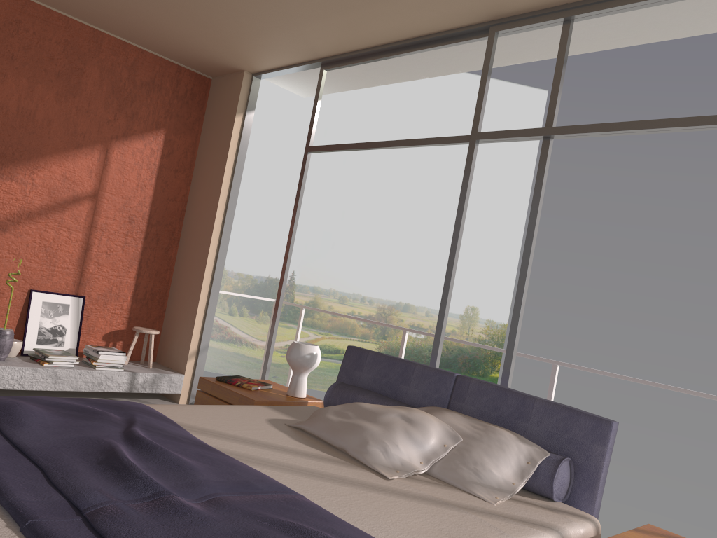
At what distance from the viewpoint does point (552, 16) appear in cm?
368

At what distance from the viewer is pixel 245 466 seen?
225cm

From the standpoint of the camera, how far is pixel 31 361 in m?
5.02

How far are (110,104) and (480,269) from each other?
19074 mm

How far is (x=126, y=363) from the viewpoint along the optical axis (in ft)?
18.6

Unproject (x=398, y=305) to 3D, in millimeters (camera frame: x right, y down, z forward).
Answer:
(1465, 1335, 22993)

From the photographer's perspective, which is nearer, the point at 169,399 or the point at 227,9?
the point at 227,9

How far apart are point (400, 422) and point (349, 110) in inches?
838

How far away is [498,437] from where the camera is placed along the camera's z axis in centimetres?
272

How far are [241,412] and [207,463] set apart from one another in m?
1.02

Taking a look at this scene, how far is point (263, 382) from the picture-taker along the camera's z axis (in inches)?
162

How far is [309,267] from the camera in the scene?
22725 millimetres

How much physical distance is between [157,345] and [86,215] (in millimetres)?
1431

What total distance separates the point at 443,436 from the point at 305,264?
66.0ft

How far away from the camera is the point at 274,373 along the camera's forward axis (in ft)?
73.8

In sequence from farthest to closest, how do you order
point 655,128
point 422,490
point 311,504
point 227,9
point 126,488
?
1. point 227,9
2. point 655,128
3. point 422,490
4. point 311,504
5. point 126,488

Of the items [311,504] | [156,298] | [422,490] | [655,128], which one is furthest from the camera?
[156,298]

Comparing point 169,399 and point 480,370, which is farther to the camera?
point 480,370

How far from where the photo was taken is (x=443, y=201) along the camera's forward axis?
2327 cm

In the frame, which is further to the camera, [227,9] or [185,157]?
[185,157]

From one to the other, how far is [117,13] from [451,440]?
433 centimetres

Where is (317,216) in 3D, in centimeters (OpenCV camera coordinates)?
(-150, -194, 2281)

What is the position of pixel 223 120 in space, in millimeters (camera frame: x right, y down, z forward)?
(-1299, -1420, 5955)
